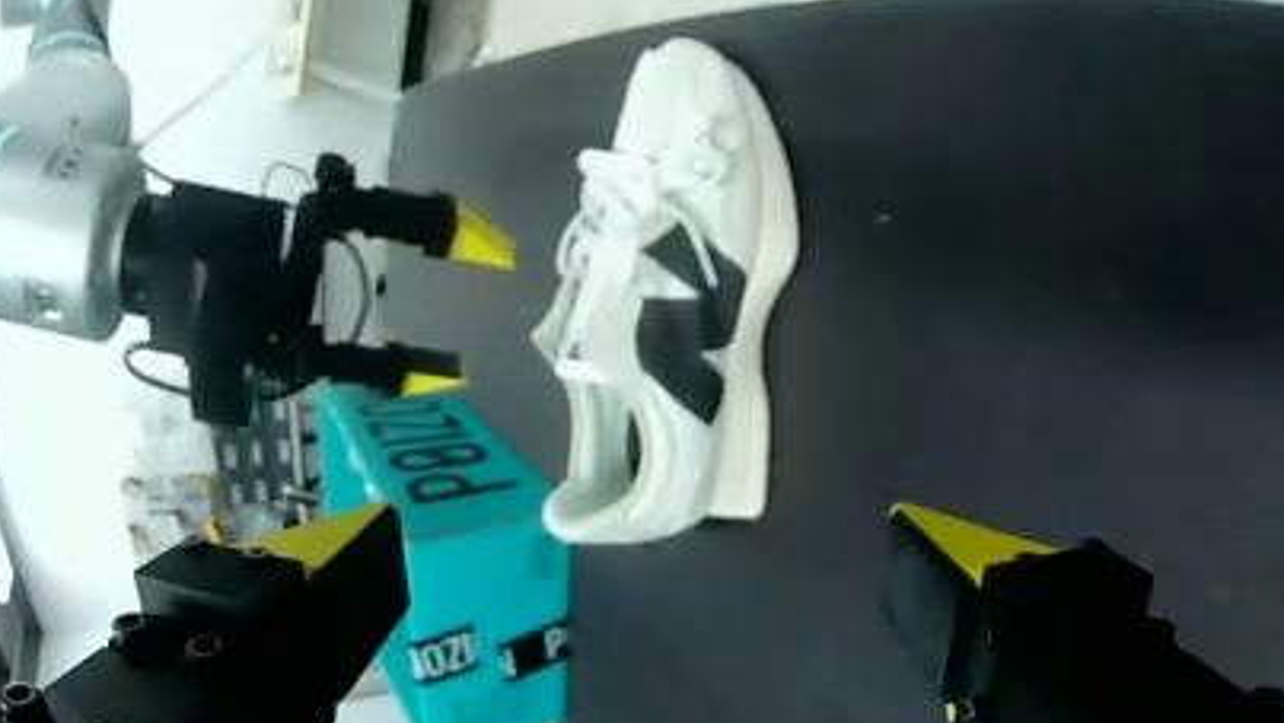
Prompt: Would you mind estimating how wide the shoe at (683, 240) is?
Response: 11.3 cm

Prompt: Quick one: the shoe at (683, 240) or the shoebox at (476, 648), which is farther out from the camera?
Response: the shoebox

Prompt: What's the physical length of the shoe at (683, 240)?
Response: 27.9 cm

